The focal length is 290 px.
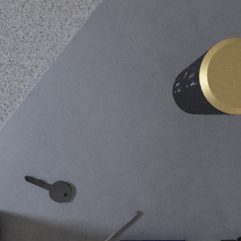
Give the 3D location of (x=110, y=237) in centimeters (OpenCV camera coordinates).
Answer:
(-1.1, 13.1, 32.5)

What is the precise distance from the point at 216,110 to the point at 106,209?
0.611ft

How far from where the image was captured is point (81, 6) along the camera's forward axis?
120.2 cm

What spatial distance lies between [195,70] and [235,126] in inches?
5.68

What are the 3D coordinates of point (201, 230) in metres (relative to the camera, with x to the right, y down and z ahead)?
(0.093, 0.126, 0.326)

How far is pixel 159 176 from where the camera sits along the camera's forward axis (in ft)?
1.07

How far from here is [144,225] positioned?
0.33m

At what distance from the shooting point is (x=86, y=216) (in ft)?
1.08

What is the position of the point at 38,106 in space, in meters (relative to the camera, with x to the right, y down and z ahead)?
(-0.090, -0.016, 0.329)

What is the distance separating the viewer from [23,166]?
1.086 feet

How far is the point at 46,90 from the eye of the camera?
328 mm

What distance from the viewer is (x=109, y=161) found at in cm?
32.8

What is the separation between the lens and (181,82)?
0.874ft

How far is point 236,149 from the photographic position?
323 mm
